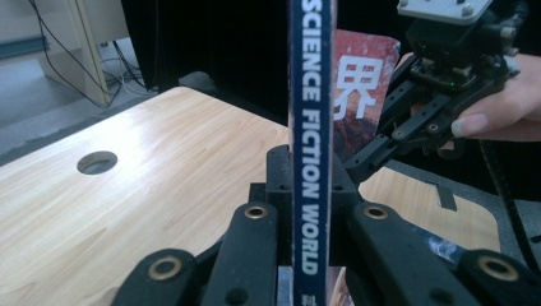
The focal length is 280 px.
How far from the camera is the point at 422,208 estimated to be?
1.260 feet

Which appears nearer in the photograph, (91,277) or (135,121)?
(91,277)

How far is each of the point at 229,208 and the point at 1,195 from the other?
0.268 m

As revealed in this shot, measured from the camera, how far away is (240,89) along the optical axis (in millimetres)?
1595

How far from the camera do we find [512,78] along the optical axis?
195 millimetres

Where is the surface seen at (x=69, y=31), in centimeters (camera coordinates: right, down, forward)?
(-94.0, -56.7, 127.7)

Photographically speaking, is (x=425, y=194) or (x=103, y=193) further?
(x=425, y=194)

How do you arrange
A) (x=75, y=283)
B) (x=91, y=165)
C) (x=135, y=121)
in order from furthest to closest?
(x=135, y=121) > (x=91, y=165) > (x=75, y=283)

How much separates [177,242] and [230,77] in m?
1.394

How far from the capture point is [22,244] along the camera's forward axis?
0.284 metres

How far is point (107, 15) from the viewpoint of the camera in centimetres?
139.2

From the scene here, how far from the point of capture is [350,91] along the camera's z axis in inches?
7.31

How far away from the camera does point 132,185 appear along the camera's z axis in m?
0.361

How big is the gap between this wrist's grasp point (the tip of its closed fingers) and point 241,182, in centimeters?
28.0

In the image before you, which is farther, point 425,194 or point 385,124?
point 425,194

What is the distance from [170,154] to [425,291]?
1.336 ft

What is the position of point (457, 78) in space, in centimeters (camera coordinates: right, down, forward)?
(13.5, -5.4, 20.0)

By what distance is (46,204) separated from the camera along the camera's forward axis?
12.74 inches

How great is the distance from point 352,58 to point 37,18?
1.503 metres

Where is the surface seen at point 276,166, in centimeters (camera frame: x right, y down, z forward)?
(0.2, 0.5, 9.8)

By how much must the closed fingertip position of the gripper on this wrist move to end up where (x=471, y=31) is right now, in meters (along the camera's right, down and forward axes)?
(0.119, -0.086, 0.063)

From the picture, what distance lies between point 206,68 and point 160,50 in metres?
0.334

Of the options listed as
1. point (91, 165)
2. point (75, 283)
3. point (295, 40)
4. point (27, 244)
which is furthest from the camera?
point (91, 165)

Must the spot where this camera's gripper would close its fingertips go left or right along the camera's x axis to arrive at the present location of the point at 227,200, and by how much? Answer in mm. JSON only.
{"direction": "left", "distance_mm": 66}

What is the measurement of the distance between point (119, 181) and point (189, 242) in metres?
0.139

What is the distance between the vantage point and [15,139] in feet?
4.146

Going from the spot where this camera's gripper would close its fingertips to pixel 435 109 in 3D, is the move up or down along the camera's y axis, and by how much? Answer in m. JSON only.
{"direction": "up", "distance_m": 0.039}
